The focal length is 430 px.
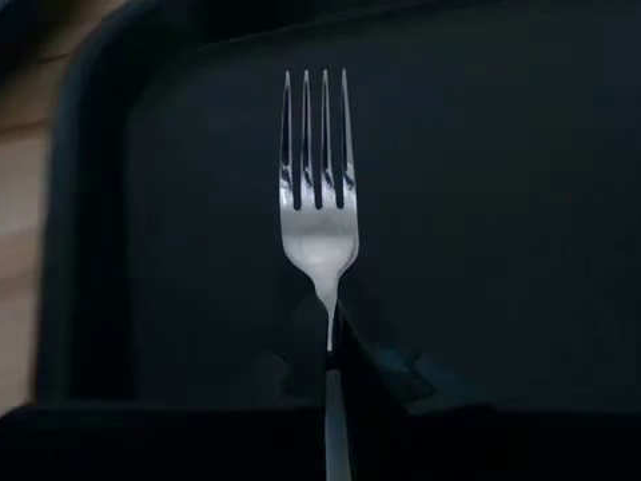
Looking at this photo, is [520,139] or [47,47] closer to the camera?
[520,139]

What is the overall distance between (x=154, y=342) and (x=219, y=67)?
0.112 meters

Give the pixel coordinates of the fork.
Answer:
(321, 213)

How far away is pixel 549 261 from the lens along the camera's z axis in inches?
5.41

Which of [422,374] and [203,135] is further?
[203,135]

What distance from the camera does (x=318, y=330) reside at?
0.269ft

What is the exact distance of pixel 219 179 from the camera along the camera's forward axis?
15.1cm

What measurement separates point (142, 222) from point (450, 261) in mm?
102

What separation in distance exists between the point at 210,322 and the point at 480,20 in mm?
158

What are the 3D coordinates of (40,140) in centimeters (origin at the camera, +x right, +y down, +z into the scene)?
(-11.0, -3.9, 16.4)

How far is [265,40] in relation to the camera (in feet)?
0.589

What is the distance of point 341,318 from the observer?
9.0 centimetres

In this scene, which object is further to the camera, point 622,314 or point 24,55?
point 24,55

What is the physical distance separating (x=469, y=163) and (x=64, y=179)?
0.133m

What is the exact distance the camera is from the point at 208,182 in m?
0.151

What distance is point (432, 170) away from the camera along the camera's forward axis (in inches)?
5.95

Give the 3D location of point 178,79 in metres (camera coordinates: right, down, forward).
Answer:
(-0.058, -0.065, 0.172)

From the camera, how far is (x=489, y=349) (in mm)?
127
